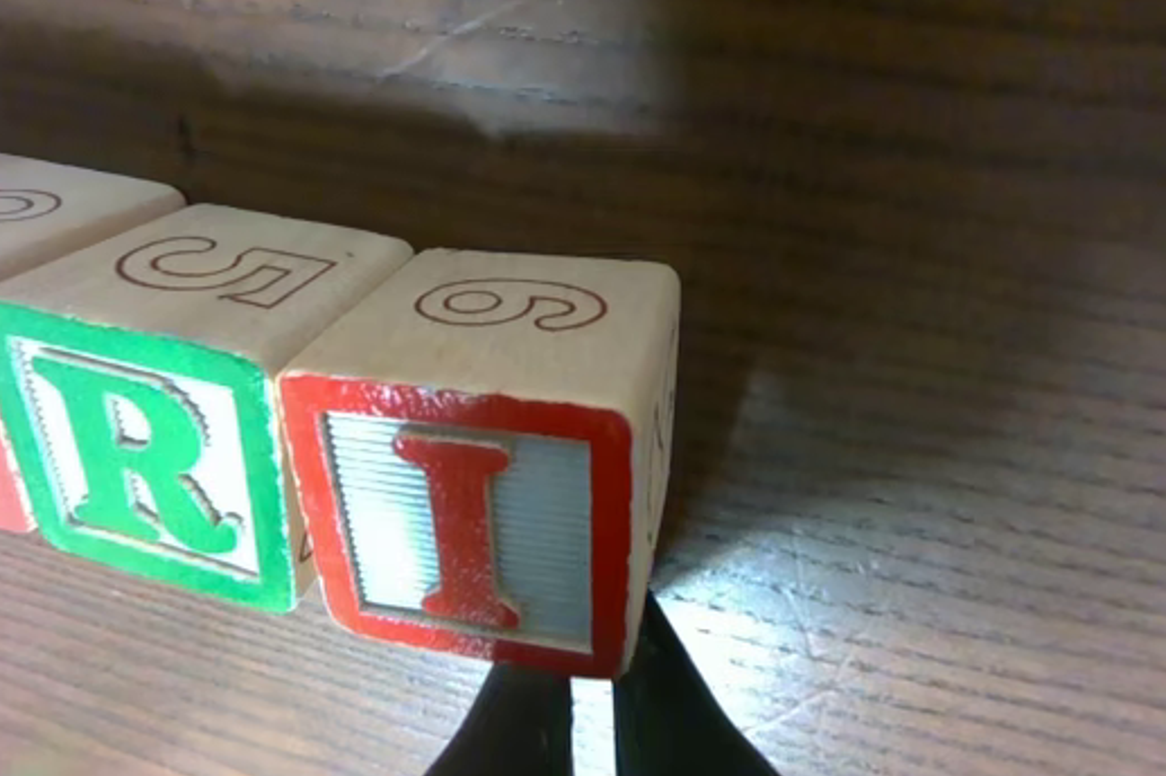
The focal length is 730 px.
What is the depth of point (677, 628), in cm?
10.2
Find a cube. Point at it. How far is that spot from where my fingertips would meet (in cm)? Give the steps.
Where the fingertips would meet: at (566, 642), depth: about 9.5 cm
Cube: at (481, 391), depth: about 5.7 cm
Ahead = object depth - fingertip depth = 5.7 - 9.5 = -3.8 cm
Right of the fingertips: about -0.6 cm
Down from the fingertips: about -3.3 cm
Straight-line distance = sqrt(ahead^2 + right^2 + down^2) = sqrt((-3.8)^2 + (-0.6)^2 + (-3.3)^2) = 5.1 cm
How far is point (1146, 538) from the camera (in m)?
0.080
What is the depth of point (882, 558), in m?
0.089
